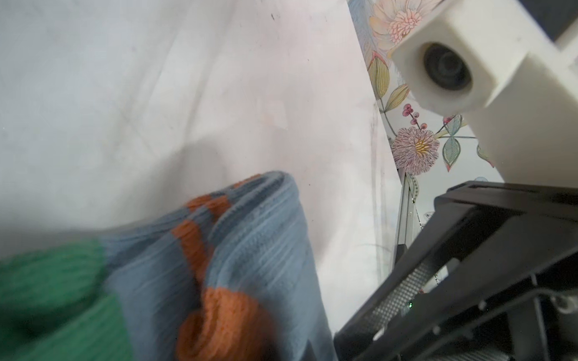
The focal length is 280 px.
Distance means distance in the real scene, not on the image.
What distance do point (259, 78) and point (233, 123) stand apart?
43 millimetres

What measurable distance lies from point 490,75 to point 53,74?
11.7 centimetres

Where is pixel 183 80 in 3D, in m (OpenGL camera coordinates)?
(-0.041, 0.036, -0.112)

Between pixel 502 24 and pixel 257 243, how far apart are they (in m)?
0.086

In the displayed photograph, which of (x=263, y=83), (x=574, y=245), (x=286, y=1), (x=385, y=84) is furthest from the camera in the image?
(x=385, y=84)

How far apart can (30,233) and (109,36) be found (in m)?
0.059

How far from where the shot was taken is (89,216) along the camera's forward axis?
0.073 metres

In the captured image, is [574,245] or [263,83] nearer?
[574,245]

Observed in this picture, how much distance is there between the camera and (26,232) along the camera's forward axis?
62 mm

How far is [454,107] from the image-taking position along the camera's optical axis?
0.095 meters

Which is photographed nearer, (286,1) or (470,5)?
(470,5)

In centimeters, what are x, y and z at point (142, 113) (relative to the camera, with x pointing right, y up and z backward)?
(-4.8, 2.0, -9.3)

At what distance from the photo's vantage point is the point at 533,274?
0.255 ft

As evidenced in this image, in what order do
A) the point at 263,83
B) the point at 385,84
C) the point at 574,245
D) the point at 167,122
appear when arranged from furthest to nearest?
1. the point at 385,84
2. the point at 263,83
3. the point at 167,122
4. the point at 574,245

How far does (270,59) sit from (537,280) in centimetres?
16.2

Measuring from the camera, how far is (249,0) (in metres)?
0.173

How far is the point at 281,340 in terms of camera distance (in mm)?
77

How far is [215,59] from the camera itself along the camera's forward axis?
13.3 centimetres

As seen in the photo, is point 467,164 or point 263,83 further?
point 467,164

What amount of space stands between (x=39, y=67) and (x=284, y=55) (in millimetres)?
149

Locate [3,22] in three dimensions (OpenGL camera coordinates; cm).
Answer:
(-6.7, 3.4, -6.8)

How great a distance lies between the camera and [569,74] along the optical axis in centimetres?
7.8

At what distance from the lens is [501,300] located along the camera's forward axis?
0.081 metres
